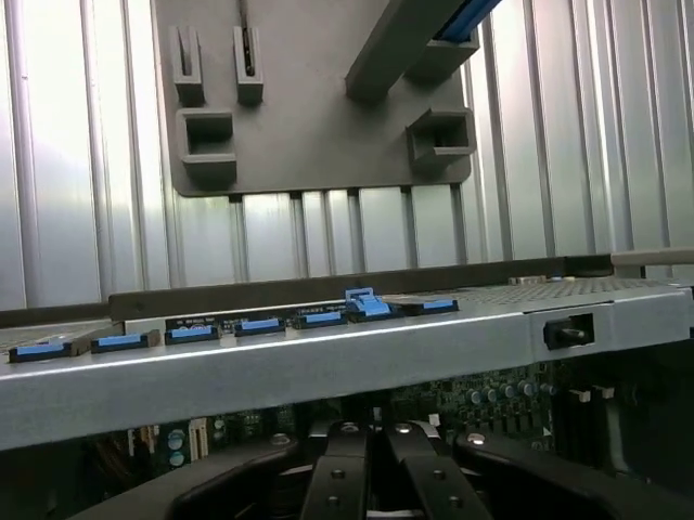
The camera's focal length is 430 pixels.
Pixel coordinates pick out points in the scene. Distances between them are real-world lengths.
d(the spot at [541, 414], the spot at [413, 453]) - 0.252 m
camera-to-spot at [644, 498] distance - 0.076 m
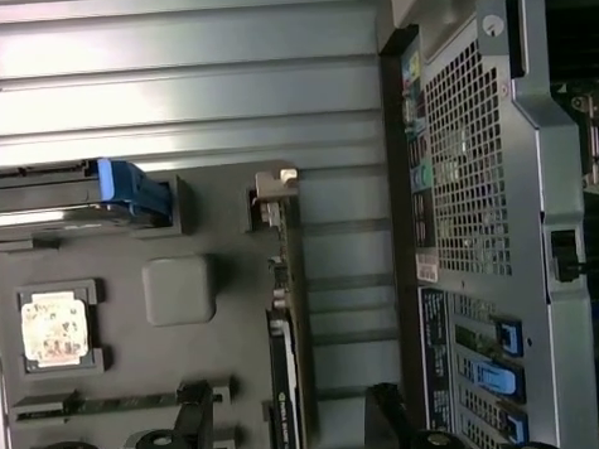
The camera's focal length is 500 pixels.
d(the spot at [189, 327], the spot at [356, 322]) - 0.119 m
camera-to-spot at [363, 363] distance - 0.357 m
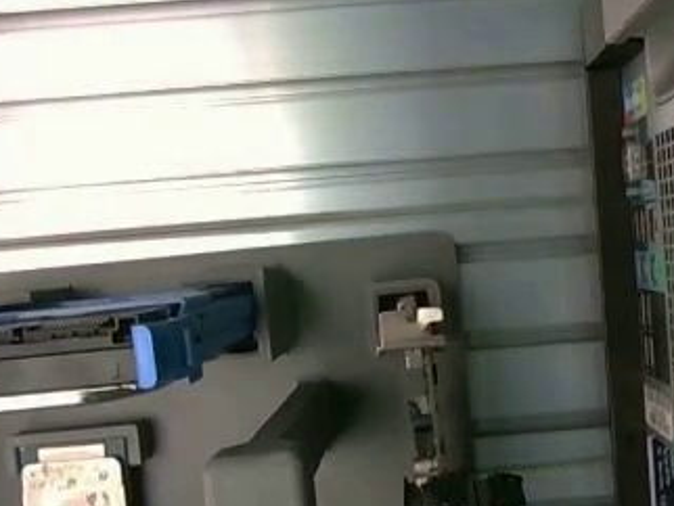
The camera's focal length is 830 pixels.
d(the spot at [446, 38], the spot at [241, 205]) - 0.119 m
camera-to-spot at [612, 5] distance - 0.296 m
